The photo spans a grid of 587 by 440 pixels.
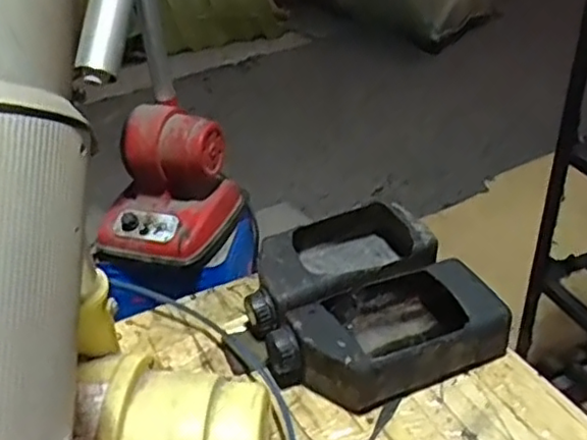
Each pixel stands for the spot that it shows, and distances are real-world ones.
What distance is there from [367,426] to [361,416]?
0.48 inches

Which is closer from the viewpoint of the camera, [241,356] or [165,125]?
[241,356]

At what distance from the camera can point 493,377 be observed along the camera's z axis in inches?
25.54

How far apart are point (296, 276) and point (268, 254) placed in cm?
4.4

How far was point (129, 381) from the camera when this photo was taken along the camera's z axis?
0.37m

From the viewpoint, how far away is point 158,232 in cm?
106.2

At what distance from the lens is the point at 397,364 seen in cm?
59.8

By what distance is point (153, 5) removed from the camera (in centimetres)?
103.2

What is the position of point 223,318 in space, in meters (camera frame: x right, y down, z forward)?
(-0.077, 0.109, 0.739)

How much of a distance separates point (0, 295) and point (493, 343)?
526mm

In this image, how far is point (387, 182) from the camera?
1928 millimetres

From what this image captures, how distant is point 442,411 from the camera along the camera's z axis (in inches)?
24.32

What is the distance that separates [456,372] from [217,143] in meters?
0.58

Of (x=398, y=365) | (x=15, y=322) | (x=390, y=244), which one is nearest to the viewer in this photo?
(x=15, y=322)

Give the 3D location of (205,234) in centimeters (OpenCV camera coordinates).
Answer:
(-14.2, 2.4, 108.4)

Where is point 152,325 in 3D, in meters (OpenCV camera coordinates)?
(-0.154, 0.115, 0.737)

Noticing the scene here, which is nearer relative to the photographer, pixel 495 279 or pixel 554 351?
pixel 554 351

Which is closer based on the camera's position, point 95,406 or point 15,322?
point 15,322

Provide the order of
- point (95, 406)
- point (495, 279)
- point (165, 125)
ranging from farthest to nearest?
point (495, 279), point (165, 125), point (95, 406)

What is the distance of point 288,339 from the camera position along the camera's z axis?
25.03 inches

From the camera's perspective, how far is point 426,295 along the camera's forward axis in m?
0.71

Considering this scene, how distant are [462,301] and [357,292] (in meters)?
0.11

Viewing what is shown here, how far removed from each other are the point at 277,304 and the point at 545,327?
2.348ft
